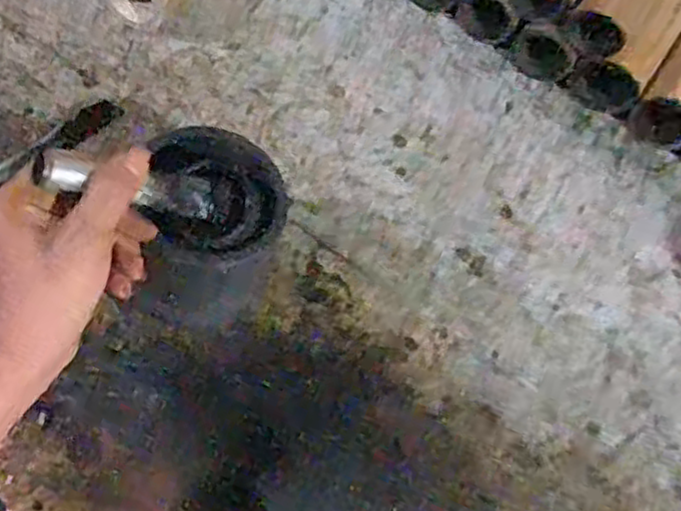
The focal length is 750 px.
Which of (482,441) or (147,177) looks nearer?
(147,177)

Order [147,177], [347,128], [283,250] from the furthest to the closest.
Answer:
1. [347,128]
2. [283,250]
3. [147,177]

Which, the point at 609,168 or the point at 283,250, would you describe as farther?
the point at 609,168

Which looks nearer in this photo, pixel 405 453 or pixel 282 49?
pixel 405 453

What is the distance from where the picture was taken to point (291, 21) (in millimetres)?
675

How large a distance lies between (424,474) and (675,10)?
45.5 centimetres

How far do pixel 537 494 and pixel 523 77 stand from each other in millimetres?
362

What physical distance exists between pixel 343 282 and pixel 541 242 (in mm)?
170

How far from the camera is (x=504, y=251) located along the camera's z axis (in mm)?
629

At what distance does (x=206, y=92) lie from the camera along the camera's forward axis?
24.16 inches

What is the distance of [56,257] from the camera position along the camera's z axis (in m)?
0.36

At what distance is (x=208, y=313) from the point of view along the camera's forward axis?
53.4cm

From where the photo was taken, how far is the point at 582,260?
648 millimetres

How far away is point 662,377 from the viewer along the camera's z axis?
615 mm

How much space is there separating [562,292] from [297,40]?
0.983 ft

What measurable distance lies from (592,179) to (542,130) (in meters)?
0.06

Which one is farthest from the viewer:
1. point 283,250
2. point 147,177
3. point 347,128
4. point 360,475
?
point 347,128

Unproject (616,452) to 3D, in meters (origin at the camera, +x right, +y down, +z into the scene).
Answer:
(0.178, 0.130, 0.579)

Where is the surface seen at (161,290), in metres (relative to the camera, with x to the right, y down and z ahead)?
(-0.130, 0.025, 0.529)

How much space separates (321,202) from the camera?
601mm

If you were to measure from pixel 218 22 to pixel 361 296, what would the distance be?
0.28 m

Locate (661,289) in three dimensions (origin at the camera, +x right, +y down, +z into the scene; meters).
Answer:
(0.237, 0.022, 0.653)

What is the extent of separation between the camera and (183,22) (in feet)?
2.09
